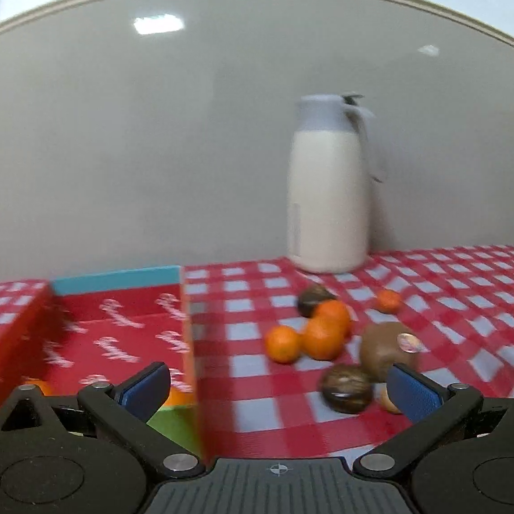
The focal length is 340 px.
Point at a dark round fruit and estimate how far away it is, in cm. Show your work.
Location: (346, 388)
Opposite edges: (318, 389), (373, 389)
Size in pixels = 373 - 318 = 55 px
Real size ≈ 3.8 cm
Depth = focal length × real size / size in pixels = 340 × 3.8 / 55 = 23.5 cm
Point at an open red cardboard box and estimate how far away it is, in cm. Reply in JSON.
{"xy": [118, 334], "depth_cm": 32.0}
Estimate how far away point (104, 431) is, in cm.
7.3
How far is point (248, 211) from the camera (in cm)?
55.5
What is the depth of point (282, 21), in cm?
44.7
